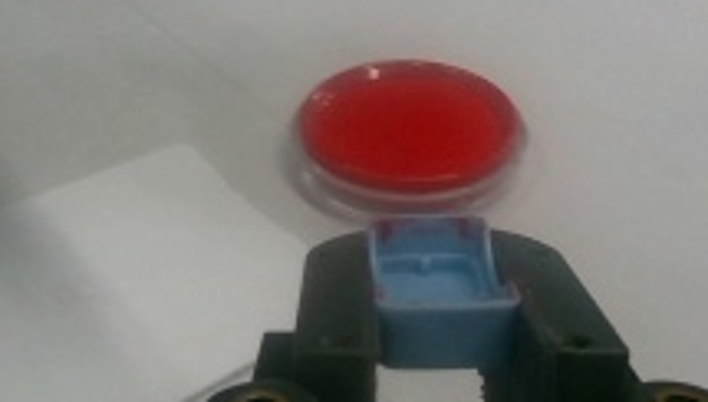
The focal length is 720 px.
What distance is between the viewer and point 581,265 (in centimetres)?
21.3

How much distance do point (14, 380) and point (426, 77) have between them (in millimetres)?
170

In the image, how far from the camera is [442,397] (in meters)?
0.18

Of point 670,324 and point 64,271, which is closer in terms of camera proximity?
point 670,324

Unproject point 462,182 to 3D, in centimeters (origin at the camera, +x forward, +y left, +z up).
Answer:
(22.3, -3.4, 0.5)

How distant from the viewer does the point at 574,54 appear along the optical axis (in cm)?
31.2

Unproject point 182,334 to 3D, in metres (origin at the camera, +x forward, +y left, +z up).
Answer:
(0.194, 0.047, -0.037)

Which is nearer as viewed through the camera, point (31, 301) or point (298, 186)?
point (31, 301)

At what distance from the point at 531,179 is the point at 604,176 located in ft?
0.08

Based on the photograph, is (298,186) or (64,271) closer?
(64,271)

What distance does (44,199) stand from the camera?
0.24 metres

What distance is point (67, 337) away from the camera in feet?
0.64

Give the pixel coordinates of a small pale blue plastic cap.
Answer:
[433, 291]

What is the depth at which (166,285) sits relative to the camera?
0.21 m

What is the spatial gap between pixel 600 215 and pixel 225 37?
185 mm

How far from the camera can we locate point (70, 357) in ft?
0.62

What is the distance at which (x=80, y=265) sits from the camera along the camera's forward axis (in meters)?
0.22

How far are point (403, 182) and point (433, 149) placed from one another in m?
0.02
